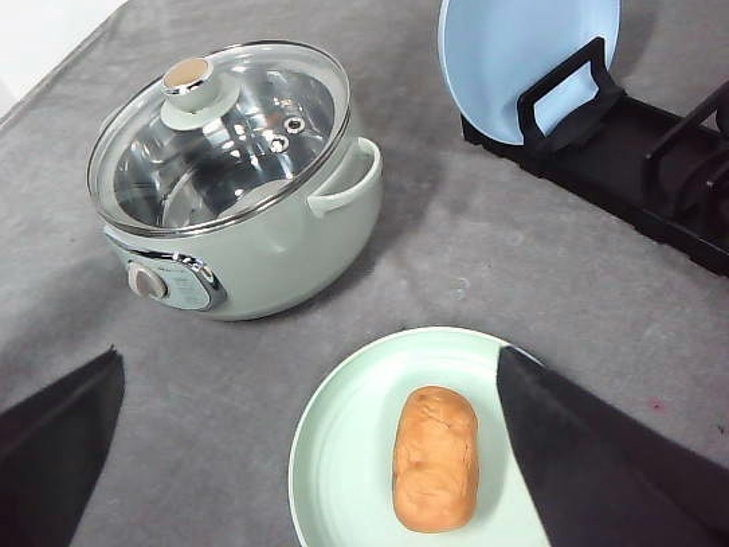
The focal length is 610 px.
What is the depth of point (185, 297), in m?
0.49
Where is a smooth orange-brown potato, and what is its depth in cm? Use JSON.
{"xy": [435, 460], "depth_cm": 37.0}
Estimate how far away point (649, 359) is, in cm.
42.5
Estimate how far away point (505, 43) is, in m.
0.55
